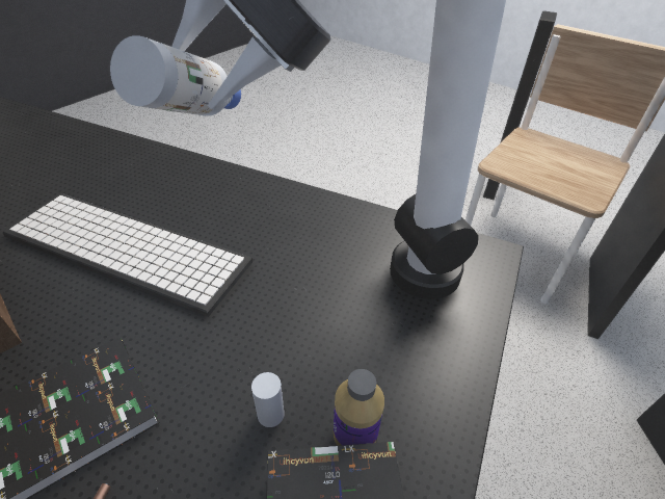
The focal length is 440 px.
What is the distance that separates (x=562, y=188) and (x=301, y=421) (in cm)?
131.9

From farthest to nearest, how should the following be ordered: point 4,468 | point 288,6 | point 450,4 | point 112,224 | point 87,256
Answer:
point 112,224, point 87,256, point 4,468, point 450,4, point 288,6

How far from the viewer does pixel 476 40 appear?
44.1cm

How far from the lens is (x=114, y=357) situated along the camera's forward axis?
58.8 centimetres

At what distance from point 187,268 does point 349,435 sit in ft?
1.26

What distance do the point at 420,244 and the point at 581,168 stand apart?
49.31 inches

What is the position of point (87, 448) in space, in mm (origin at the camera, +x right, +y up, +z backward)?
(-280, -228, -500)

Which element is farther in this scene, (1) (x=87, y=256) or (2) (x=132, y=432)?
(1) (x=87, y=256)

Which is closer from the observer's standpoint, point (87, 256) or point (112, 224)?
point (87, 256)

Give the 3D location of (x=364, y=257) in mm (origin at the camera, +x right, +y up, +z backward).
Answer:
(56, -14, -767)

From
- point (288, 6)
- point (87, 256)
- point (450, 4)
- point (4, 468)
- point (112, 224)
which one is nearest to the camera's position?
point (288, 6)

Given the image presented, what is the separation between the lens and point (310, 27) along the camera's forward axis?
331 mm

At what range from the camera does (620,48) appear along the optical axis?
1453 millimetres

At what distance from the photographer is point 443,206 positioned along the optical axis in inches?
23.44

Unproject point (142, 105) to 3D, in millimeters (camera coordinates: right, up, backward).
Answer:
(-146, 111, -336)

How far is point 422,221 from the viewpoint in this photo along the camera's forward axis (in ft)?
2.07

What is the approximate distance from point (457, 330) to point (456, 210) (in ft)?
0.60

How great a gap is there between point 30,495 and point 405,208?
58.8cm

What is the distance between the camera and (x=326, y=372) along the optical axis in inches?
23.62

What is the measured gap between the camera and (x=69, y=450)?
0.50 metres

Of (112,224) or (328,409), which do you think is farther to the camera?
(112,224)

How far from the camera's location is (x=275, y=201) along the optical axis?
0.88m

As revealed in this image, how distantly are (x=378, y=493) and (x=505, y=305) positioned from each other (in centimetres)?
37.9
